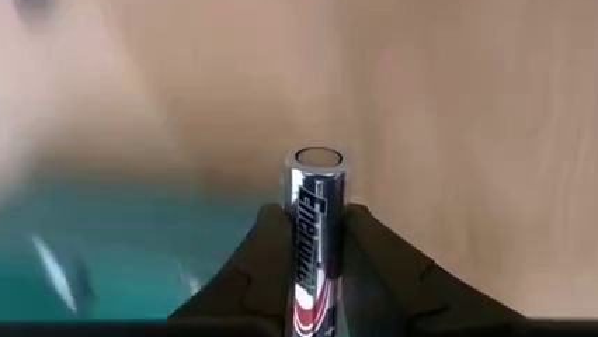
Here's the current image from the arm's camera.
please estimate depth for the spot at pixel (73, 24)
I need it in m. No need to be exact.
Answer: 0.16
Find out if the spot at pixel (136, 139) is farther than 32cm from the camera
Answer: No
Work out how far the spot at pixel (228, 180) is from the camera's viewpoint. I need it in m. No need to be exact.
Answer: 0.19
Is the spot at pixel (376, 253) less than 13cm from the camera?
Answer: Yes
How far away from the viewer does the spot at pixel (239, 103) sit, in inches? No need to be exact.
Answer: 6
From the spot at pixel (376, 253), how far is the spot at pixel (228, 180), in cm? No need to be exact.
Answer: 12
